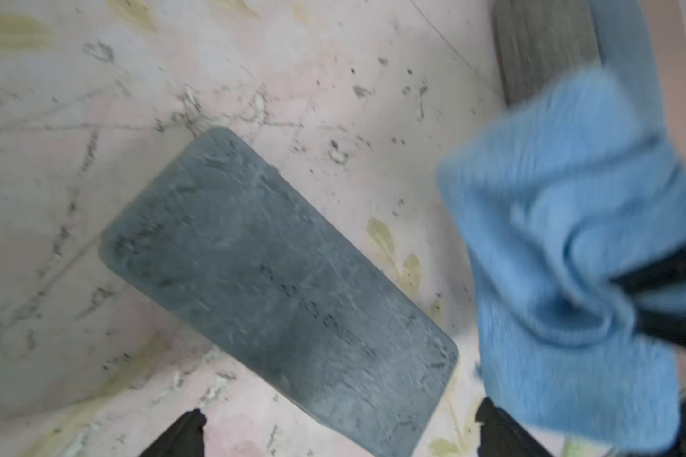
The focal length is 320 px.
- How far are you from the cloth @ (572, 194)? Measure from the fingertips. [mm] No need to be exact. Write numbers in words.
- One hundred four millimetres
